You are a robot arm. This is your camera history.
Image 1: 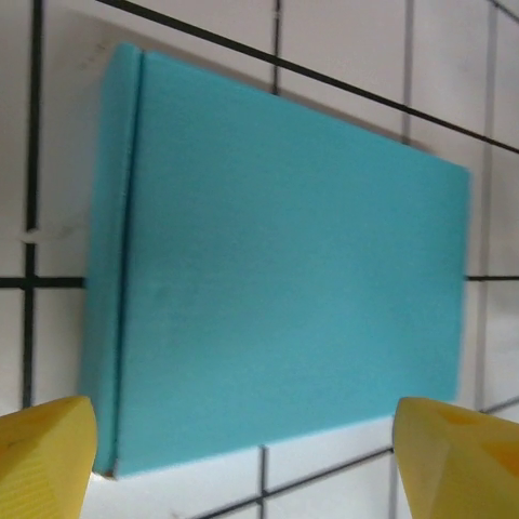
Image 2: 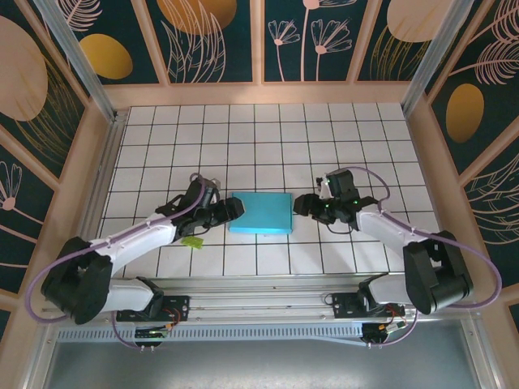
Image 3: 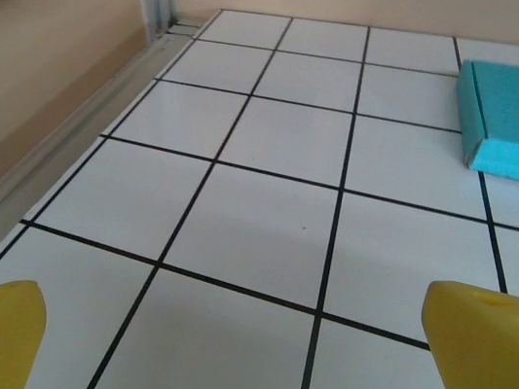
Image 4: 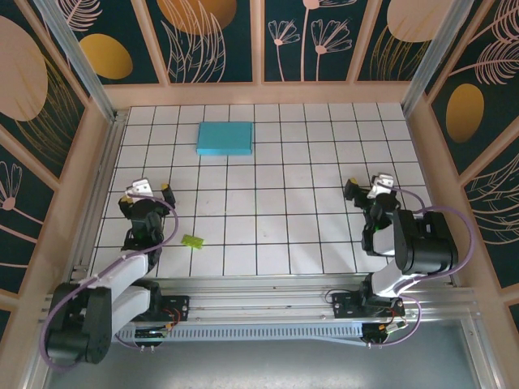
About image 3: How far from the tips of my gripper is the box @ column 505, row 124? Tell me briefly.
Something like 11.4 inches.
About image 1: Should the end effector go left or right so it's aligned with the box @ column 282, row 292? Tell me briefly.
Right, as far as I can tell.
